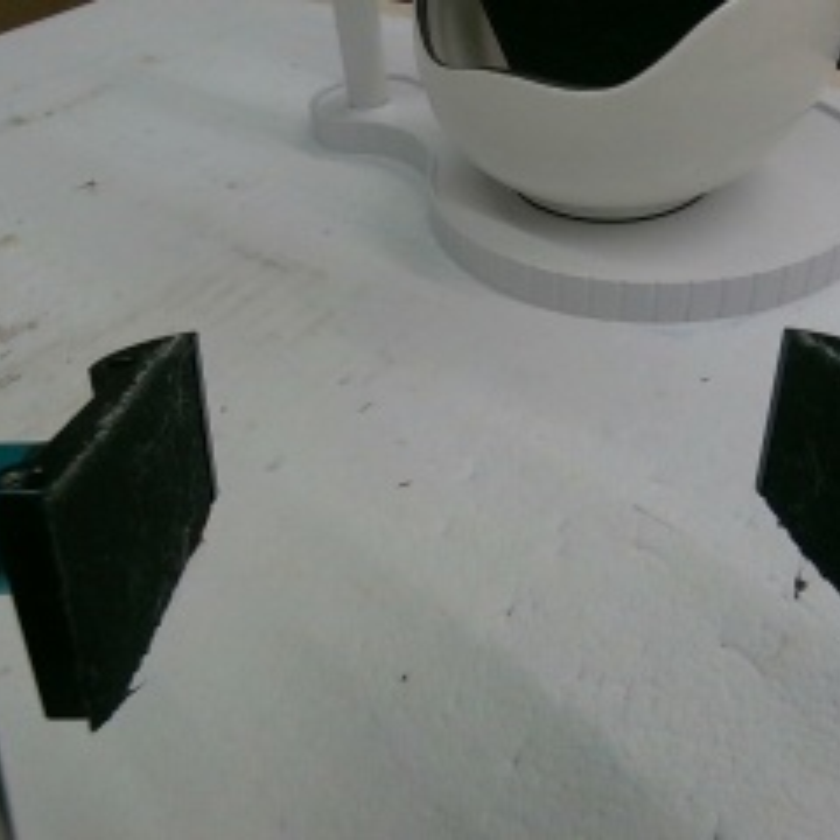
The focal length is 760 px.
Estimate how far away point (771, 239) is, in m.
0.243
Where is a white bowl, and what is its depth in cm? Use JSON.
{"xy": [610, 152], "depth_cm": 22.0}
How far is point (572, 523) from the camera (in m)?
0.186
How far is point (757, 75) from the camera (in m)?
0.204
